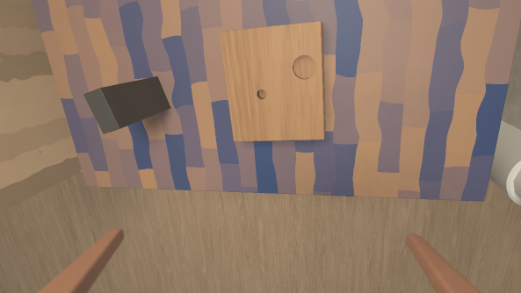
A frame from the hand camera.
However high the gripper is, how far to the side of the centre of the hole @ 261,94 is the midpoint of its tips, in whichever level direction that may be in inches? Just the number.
3
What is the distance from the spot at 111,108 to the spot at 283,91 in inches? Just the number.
9
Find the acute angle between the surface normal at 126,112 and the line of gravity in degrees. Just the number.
90
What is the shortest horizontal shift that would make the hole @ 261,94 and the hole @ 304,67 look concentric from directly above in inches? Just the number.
3
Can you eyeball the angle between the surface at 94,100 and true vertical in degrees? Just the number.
90
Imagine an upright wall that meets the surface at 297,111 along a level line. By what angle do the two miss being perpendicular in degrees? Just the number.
0
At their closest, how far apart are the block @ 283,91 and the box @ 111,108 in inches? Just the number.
5
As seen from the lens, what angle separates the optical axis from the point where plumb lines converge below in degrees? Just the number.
23
